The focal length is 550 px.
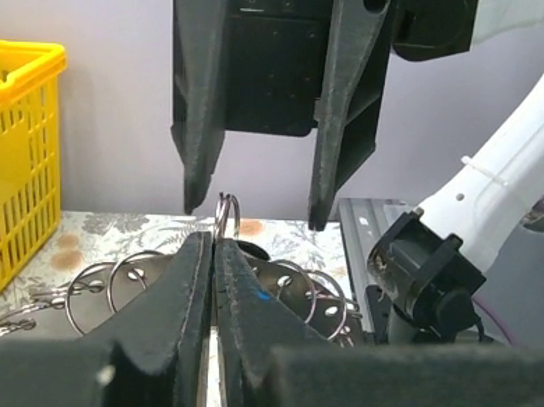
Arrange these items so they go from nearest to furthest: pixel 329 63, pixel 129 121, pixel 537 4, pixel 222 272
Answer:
1. pixel 222 272
2. pixel 329 63
3. pixel 537 4
4. pixel 129 121

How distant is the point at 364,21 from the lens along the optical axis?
0.609 feet

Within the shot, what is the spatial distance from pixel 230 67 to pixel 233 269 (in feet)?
0.41

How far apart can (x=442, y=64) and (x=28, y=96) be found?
0.50 metres

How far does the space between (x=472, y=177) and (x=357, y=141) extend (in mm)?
286

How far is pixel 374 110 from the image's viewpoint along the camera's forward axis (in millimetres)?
226

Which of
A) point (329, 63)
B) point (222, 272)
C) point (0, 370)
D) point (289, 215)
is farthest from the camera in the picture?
point (289, 215)

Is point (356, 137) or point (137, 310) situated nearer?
point (137, 310)

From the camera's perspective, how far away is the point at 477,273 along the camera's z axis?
1.559ft

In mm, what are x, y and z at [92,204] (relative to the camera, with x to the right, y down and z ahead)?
(-267, 1, 794)

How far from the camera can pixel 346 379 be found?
0.110ft

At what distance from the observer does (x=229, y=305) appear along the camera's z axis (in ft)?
0.31

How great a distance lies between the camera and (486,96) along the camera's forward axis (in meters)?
0.73

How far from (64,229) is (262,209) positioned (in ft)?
0.92

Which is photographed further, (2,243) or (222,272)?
(2,243)

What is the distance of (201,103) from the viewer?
0.17 meters

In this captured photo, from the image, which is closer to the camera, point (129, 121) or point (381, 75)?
point (381, 75)

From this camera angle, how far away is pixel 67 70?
687 mm

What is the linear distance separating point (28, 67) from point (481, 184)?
1.476 feet

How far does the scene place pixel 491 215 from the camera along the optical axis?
465 millimetres

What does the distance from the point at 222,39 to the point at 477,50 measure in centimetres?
59.6

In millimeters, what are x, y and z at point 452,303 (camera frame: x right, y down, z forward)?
(145, 80, 462)

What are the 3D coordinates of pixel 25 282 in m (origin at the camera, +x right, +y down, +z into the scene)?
(-0.290, 0.093, 0.622)
